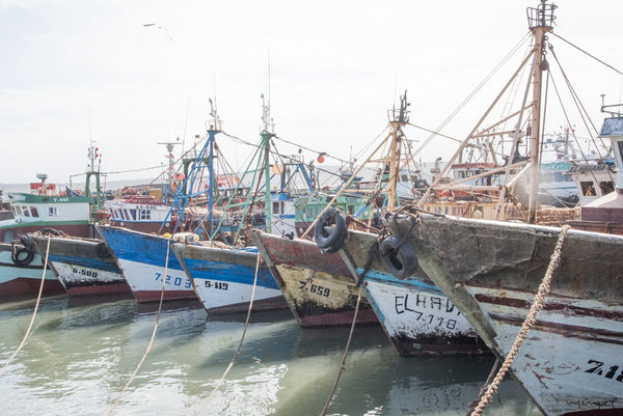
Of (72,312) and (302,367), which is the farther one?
(72,312)

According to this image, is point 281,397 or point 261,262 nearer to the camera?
point 281,397

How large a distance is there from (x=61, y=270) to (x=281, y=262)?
10.5 meters

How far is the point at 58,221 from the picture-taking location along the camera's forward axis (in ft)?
72.1

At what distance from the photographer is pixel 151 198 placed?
2314cm

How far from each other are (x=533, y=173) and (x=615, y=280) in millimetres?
3387

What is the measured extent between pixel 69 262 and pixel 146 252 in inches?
160

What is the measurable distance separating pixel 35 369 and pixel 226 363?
4.03m

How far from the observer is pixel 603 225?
21.4 feet

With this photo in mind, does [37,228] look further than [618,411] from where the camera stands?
Yes

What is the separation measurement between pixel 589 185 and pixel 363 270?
359 inches

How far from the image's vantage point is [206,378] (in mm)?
9883

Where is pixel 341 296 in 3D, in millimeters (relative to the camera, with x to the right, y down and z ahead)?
(701, 2091, 12070)

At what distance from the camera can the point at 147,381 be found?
9.82m

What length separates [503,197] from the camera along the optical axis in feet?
27.6

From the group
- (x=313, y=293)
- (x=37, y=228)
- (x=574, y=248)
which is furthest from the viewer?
(x=37, y=228)

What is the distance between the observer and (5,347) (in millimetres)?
12492

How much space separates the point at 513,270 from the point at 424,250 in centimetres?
108

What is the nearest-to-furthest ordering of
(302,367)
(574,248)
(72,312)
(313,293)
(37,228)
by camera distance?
(574,248)
(302,367)
(313,293)
(72,312)
(37,228)

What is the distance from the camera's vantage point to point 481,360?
9867 mm

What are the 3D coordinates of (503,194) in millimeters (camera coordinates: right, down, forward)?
(3167, -223, 8422)

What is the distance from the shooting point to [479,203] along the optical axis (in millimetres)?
11188

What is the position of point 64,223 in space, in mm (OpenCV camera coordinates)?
(-10680, 675, 22062)
